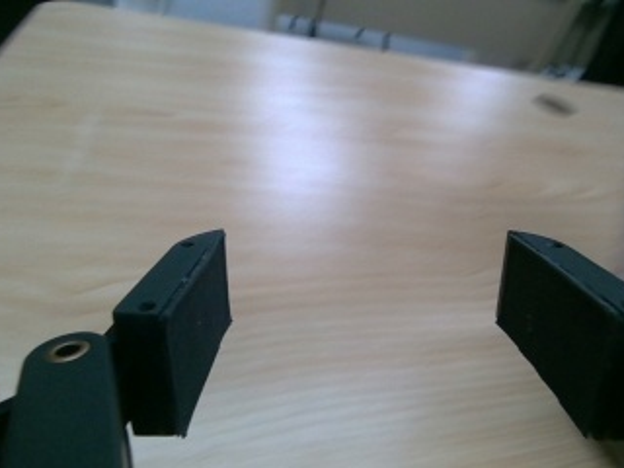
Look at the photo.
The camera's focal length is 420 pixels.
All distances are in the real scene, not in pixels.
- Measure how far point (507, 215) and point (587, 223) are from each other.
- 0.072 m.
- Measure how far point (482, 78) and point (357, 250) are from each other.
- 0.373 m.
- Measure how far point (135, 39) and point (67, 316) are from each other.
- 0.295 m.
- How far off is point (587, 223) from whoever took this picture?
- 0.317 m.
- Find the depth of point (67, 316).
- 0.179 m.
- Taking 0.1 m as the threshold, is point (507, 215) beyond it from the camera?
- Yes.
